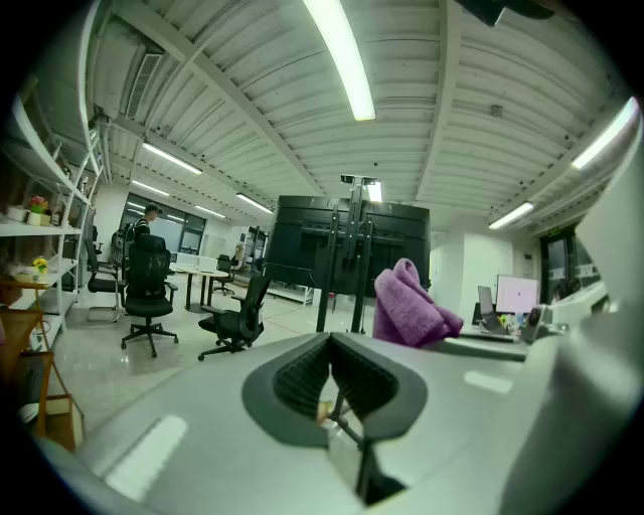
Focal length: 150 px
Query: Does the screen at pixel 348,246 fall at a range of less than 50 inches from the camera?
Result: yep
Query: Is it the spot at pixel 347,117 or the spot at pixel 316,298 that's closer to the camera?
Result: the spot at pixel 347,117
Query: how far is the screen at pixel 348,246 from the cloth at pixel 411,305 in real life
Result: 32.9 inches
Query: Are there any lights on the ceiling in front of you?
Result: Yes, several long strip lights are on the ceiling.
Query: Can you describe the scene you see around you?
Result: I'm in a bright, office-like room with a white ribbed ceiling and long strip lights. There are black swivel chairs, desks, shelving on the left and a big dark panel on a stand in the middle. A purple cloth is held up nearby, and someone is standing in the background on the left.
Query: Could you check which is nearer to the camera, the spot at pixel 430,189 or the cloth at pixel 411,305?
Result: the cloth at pixel 411,305
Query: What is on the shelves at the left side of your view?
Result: Small potted flowers
